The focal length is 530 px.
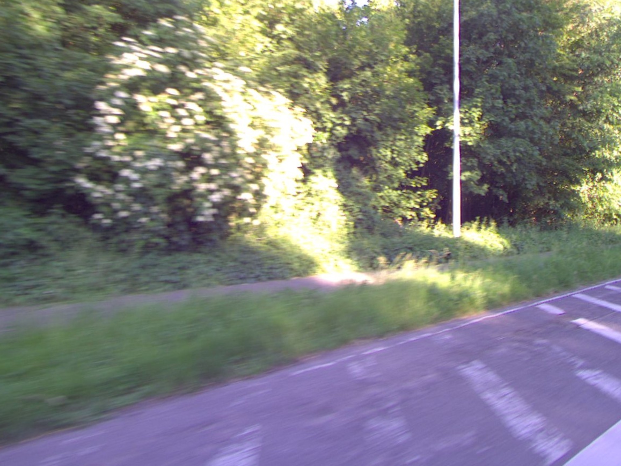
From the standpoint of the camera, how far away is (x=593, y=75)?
22.4 meters

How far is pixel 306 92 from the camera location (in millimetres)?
13236

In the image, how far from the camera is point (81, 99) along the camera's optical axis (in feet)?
27.8

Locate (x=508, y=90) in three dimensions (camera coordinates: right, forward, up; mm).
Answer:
(7400, 19786, 5156)

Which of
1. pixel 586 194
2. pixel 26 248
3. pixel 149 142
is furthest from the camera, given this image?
pixel 586 194

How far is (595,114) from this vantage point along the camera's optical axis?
71.9 feet

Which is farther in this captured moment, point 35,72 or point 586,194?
point 586,194

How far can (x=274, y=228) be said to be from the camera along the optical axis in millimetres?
12322

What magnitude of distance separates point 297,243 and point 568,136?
1617 centimetres

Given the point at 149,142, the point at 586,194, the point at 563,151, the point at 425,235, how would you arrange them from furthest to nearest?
the point at 586,194 → the point at 563,151 → the point at 425,235 → the point at 149,142

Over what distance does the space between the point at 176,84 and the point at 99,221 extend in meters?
2.70

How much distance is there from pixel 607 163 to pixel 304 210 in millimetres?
14574

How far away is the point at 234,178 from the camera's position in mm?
9030

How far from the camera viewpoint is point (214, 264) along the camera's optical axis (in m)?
9.52

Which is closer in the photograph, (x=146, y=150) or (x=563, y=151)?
(x=146, y=150)

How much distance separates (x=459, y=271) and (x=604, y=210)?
21712 millimetres

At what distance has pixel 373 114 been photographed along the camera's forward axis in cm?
1609

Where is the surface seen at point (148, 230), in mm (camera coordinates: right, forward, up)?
(-3149, 10346, 53)

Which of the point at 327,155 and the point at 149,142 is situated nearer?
the point at 149,142

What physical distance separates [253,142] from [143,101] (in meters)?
2.07

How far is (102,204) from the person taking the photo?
874cm

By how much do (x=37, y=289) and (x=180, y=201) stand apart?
263cm

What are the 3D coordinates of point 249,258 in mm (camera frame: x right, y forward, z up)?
(-1139, 10051, -452)
